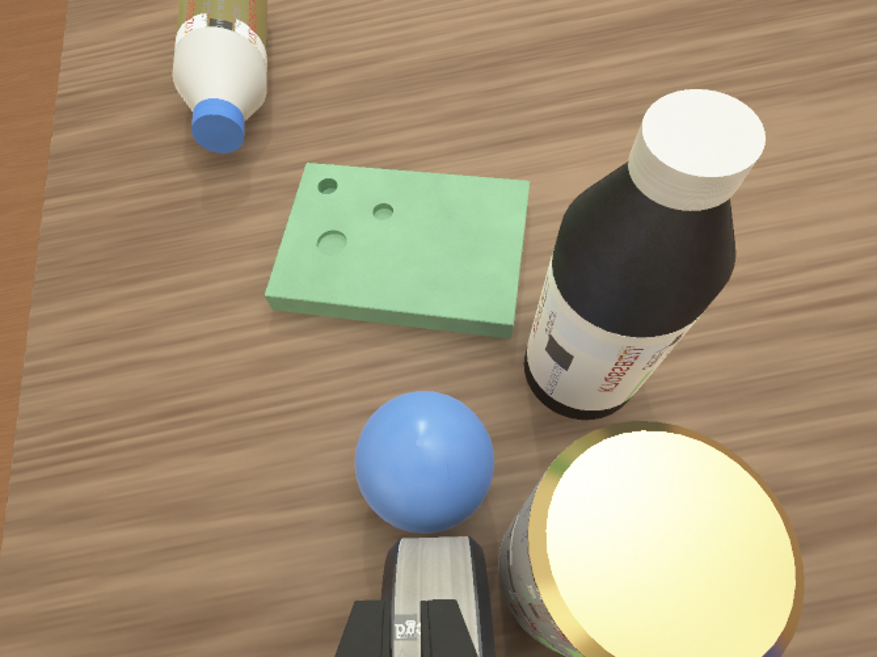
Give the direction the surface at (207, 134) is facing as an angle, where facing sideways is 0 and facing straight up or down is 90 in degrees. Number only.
0
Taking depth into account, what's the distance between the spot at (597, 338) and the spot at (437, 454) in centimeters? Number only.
7.3
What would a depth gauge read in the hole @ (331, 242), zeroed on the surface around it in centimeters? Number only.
0.3
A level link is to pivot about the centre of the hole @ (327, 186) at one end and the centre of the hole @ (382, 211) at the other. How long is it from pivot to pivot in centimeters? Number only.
3.9
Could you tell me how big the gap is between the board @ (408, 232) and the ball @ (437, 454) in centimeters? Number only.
4.9
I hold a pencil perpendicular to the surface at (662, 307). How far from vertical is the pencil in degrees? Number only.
64
